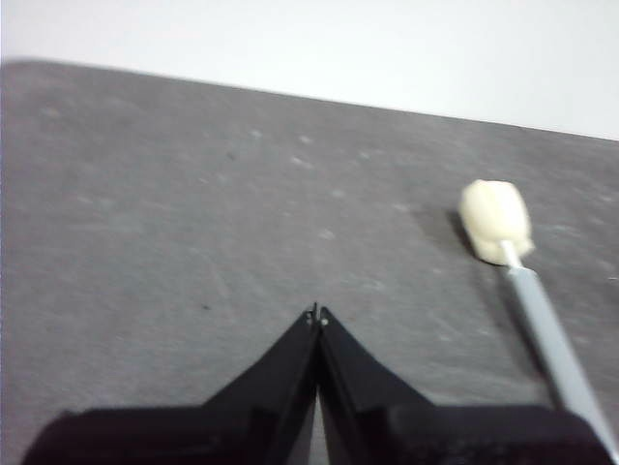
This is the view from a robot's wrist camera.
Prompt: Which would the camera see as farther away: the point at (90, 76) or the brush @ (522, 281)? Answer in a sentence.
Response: That would be the point at (90, 76).

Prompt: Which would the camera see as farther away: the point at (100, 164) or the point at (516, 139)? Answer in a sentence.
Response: That would be the point at (516, 139).

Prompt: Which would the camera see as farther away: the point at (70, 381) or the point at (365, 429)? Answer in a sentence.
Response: That would be the point at (70, 381).

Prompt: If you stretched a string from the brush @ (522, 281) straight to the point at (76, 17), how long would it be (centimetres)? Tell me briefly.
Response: Straight line: 68.4 centimetres.

